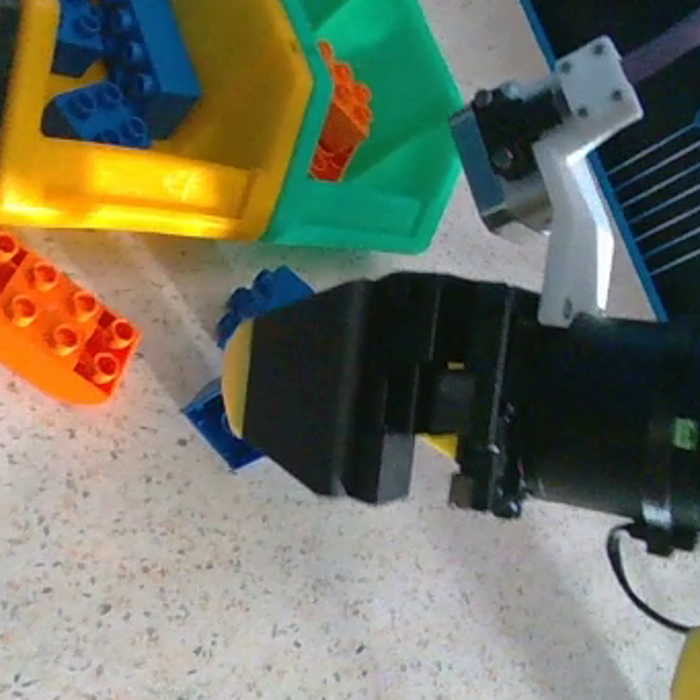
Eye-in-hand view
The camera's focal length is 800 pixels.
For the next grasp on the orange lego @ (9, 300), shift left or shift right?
Left

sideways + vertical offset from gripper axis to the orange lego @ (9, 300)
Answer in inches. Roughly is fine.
Left by 3in, down by 1in

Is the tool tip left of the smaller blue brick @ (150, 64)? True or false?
False

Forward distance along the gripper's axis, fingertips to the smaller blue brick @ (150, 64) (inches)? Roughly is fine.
11in

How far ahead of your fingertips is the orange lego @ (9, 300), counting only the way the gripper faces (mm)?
166mm

